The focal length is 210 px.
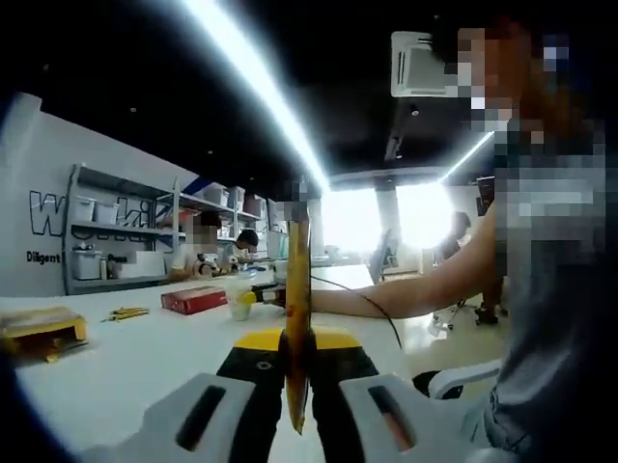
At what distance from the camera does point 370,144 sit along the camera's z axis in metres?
3.637

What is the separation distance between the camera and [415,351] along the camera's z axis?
1.336 meters

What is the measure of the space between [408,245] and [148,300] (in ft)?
17.211

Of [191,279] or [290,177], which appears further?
[290,177]

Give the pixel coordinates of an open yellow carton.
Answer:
(41, 328)

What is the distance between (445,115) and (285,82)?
253.9 centimetres

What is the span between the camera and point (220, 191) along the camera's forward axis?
339.4cm

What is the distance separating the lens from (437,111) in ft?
7.358

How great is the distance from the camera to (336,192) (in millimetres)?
5326

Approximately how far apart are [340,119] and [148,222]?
3.349m

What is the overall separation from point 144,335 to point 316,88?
2810 mm

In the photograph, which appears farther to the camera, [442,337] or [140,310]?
[442,337]

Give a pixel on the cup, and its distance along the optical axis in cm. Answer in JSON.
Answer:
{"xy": [238, 301], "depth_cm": 48.7}

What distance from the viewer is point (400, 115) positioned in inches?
100.14

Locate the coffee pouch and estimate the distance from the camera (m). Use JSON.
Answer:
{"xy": [296, 318], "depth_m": 0.098}

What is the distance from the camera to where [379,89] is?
2.038 meters

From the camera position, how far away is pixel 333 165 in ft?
15.053

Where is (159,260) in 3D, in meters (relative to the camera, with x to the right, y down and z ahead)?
(-1.761, 0.322, 2.012)

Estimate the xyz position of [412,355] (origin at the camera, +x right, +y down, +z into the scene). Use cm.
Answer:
(89.4, 100.1, 129.4)
